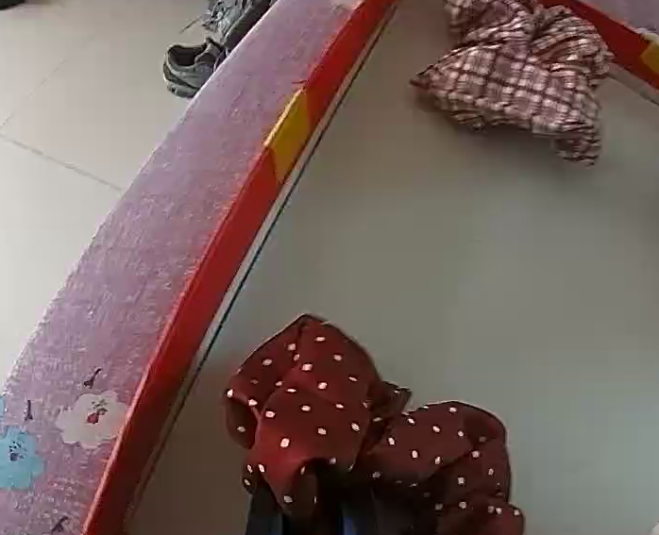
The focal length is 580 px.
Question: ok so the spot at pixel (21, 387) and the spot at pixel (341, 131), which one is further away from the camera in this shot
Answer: the spot at pixel (341, 131)

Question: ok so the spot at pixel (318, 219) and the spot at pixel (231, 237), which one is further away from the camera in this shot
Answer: the spot at pixel (318, 219)

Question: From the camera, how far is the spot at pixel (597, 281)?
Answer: 188 millimetres

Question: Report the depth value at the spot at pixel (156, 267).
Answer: 178 millimetres

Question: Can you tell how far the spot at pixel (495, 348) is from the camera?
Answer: 171 millimetres

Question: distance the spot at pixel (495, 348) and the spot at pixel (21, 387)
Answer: 145 millimetres

